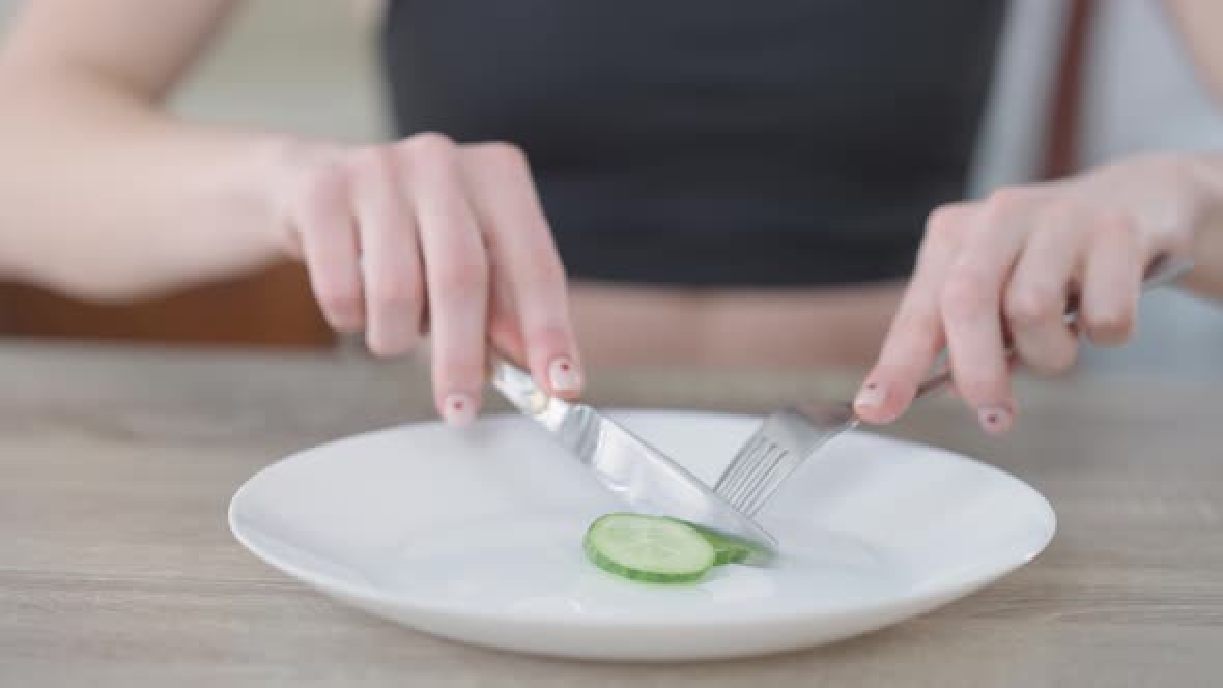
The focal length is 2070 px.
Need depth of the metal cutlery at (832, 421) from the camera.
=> 27.4 inches
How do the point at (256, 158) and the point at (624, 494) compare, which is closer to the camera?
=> the point at (624, 494)
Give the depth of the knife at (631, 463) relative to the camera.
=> 26.7 inches
